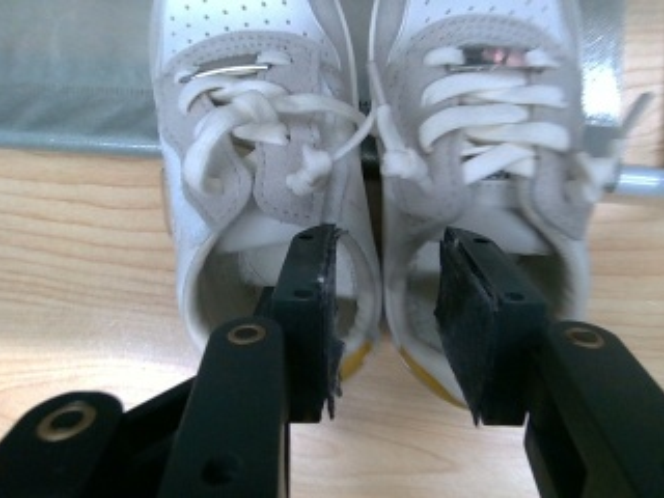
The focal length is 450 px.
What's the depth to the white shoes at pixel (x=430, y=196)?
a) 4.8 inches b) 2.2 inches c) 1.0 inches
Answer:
a
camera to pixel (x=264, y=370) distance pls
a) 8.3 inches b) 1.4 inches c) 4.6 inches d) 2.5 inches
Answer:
d
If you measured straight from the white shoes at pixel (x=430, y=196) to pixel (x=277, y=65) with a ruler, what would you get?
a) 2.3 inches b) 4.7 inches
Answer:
a
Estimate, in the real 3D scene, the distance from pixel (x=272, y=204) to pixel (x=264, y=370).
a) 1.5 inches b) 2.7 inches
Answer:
b
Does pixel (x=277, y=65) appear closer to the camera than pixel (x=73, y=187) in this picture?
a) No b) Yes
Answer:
b
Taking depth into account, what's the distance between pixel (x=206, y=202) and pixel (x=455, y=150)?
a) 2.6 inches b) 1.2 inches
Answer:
a
